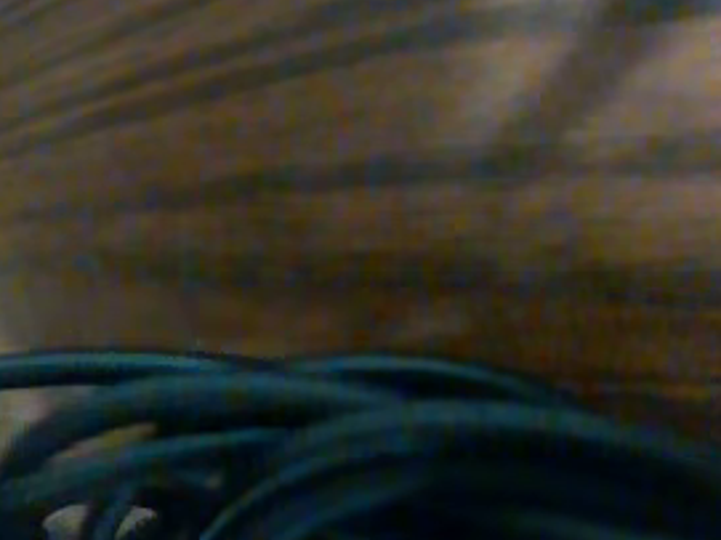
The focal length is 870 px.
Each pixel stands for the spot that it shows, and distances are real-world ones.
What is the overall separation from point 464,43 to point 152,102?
3.7cm

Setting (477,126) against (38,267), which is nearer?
(477,126)

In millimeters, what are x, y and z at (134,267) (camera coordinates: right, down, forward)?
(-28, 0, 104)

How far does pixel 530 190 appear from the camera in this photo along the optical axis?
0.076 meters

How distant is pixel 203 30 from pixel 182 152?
0.014 meters

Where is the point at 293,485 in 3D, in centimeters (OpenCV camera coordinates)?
(-0.7, 2.1, 8.3)

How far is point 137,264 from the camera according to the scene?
4.08 inches

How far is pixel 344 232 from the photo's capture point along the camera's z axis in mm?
87

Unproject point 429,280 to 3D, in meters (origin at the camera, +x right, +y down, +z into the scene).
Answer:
(0.006, 0.001, 0.084)

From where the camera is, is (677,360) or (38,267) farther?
(38,267)

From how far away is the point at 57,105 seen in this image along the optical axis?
102 millimetres

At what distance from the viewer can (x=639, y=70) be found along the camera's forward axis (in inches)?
2.70

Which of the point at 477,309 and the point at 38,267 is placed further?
the point at 38,267

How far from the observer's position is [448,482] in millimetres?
77

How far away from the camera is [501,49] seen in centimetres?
7.3

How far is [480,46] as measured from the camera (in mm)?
74

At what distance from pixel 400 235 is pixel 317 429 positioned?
0.020m

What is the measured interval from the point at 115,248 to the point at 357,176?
0.037 metres

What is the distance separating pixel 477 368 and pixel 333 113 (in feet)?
0.089

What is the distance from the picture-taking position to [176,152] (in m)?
0.094

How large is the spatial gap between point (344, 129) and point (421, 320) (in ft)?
0.065
